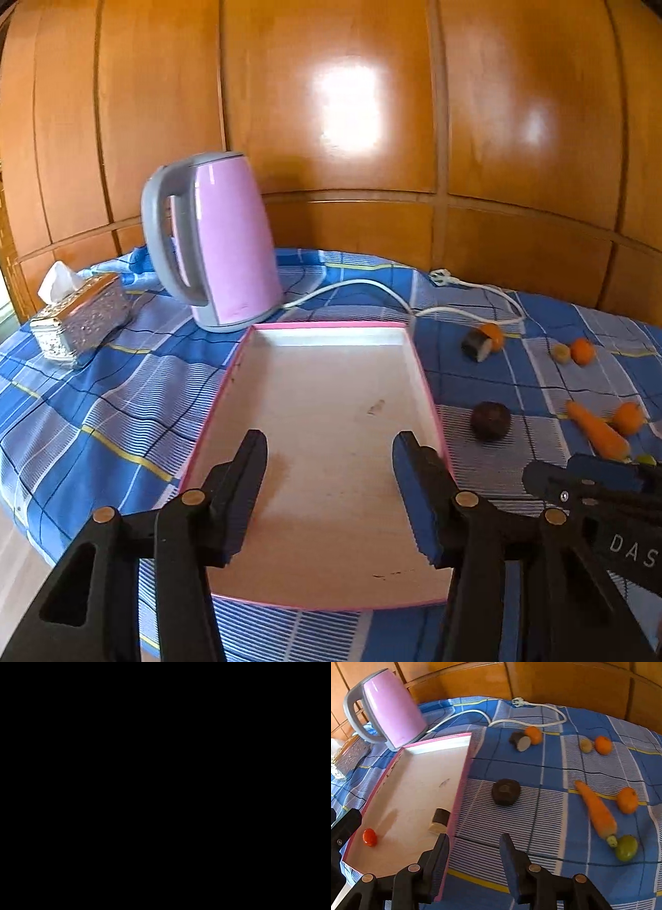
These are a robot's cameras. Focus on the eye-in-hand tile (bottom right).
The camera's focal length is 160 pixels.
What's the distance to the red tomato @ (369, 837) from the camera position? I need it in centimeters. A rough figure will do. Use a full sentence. Looking through the camera, the red tomato @ (369, 837) is about 22 cm away.
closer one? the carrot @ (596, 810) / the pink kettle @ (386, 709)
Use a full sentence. The nearer to the camera, of the carrot @ (596, 810) and the pink kettle @ (386, 709), is the carrot.
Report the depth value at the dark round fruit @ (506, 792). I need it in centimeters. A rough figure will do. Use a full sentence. The depth of the dark round fruit @ (506, 792) is 21 cm.
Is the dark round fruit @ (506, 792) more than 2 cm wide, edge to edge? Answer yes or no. Yes
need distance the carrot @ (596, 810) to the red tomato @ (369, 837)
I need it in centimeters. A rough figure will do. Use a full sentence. The vector from the carrot @ (596, 810) to the red tomato @ (369, 837) has a length of 34 cm.
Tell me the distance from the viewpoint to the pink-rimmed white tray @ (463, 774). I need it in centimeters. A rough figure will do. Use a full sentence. Looking through the camera, the pink-rimmed white tray @ (463, 774) is about 24 cm away.
